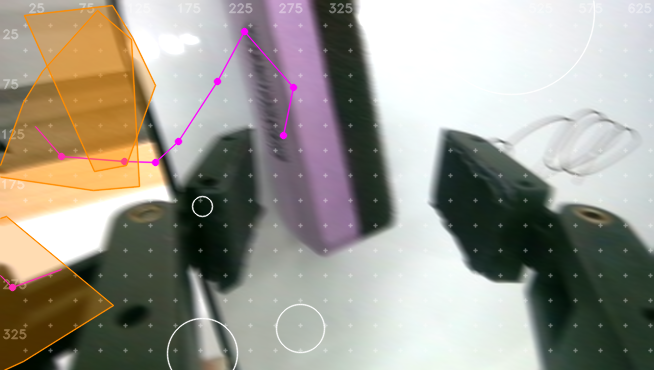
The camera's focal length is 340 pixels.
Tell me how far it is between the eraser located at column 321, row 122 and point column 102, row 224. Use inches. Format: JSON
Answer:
{"estimate_in": 13.2}
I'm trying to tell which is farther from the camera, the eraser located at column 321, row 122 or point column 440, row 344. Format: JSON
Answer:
{"estimate": "point column 440, row 344"}
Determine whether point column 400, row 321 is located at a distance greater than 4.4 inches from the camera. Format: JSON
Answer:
{"estimate": true}
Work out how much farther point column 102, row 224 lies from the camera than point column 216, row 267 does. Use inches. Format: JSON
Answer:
{"estimate_in": 10.3}
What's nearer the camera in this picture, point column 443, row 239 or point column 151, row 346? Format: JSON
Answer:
{"estimate": "point column 151, row 346"}
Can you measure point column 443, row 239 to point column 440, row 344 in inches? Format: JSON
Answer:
{"estimate_in": 3.0}
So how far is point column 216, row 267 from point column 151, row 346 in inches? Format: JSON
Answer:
{"estimate_in": 1.5}
